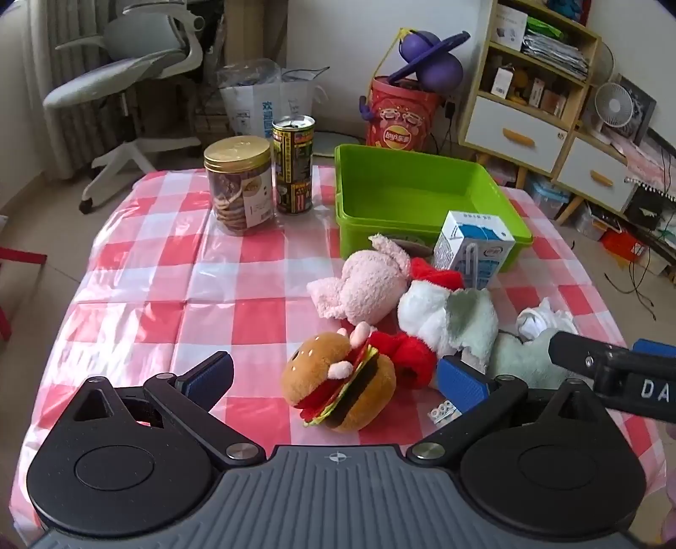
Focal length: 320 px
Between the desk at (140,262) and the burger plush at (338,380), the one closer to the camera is the burger plush.
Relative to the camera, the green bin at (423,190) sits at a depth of 0.505 meters.
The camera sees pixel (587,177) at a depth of 0.863 meters.
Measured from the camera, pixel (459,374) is 0.114 meters away.
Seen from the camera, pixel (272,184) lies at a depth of 0.395 meters.
